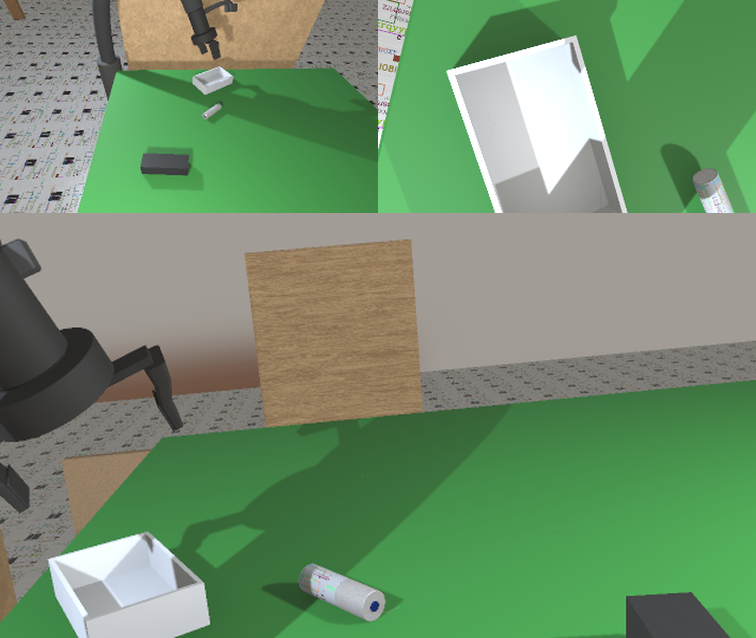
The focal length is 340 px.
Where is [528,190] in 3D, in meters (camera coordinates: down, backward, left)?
(0.056, -0.240, 0.025)

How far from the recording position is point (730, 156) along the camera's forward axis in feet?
0.933

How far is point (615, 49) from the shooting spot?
0.821ft

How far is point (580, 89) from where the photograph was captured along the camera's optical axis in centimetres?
22.8

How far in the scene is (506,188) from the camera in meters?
0.236

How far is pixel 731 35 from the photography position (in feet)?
0.904

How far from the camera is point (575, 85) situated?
237 millimetres

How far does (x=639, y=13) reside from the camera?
253 millimetres

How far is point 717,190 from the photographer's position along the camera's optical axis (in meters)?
0.258

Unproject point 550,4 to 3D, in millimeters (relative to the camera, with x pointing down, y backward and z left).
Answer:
(-70, -236, 11)

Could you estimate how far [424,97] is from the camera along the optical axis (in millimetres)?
222

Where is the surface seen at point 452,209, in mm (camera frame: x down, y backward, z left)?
(65, -231, 73)
